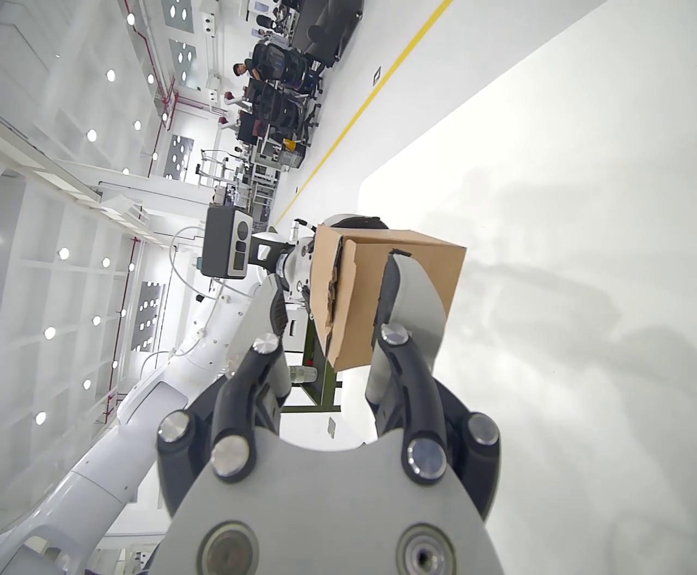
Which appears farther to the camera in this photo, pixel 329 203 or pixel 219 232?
pixel 329 203

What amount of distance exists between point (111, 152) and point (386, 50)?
489.6 cm

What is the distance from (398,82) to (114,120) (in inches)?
198.80

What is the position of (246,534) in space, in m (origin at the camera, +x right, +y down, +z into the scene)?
(-0.016, 0.046, 0.044)

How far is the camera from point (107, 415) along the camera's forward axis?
5.023m

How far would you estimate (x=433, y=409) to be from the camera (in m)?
0.065

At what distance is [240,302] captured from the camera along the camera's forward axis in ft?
1.259

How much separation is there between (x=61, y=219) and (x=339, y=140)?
4.142 m

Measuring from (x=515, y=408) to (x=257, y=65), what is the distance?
4370 mm

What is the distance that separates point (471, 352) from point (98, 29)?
594.1 centimetres

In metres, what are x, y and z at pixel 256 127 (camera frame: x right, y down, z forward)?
(-1.182, -2.206, 3.738)

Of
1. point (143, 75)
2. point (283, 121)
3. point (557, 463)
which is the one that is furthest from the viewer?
point (143, 75)

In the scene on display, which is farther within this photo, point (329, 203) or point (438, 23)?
point (329, 203)

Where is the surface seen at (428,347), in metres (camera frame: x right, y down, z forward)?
(0.032, 0.024, 0.091)

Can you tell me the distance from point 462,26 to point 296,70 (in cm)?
282.8

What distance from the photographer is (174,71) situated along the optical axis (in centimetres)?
554.6

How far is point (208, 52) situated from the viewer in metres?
5.195

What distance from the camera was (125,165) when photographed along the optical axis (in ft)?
15.650

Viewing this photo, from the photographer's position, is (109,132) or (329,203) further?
(109,132)

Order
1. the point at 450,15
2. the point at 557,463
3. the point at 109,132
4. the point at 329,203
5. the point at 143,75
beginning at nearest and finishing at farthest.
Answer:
the point at 557,463 < the point at 450,15 < the point at 329,203 < the point at 109,132 < the point at 143,75

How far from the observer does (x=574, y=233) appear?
23.6 centimetres

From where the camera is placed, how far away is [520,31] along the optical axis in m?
0.959

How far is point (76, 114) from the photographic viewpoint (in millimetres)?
3383
